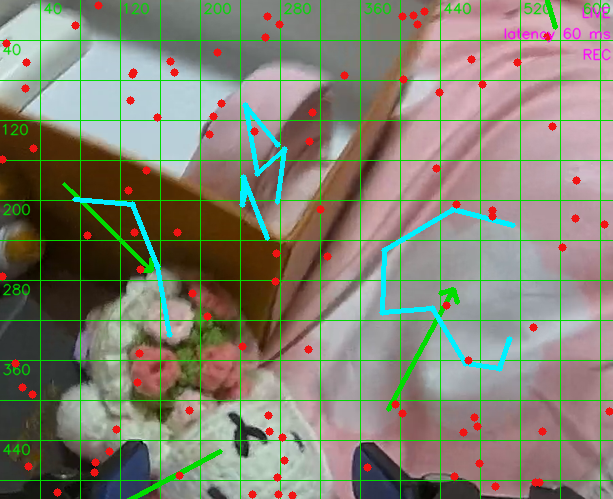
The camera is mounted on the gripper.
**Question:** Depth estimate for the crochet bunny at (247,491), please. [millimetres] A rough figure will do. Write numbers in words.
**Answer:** One hundred ten millimetres

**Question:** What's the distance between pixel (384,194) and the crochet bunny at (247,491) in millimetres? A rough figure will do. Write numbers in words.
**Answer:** Two hundred five millimetres

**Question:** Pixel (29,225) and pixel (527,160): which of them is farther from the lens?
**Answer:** Pixel (527,160)

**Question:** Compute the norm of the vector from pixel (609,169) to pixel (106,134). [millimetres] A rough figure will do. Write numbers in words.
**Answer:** Two hundred seventy-three millimetres

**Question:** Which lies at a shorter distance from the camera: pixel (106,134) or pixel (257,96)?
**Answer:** Pixel (257,96)

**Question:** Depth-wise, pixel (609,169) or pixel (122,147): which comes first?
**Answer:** Pixel (609,169)

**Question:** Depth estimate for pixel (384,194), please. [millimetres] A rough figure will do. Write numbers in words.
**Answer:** Two hundred eighty-six millimetres

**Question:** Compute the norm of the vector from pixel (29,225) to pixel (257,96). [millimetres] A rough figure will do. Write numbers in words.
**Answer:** One hundred twelve millimetres

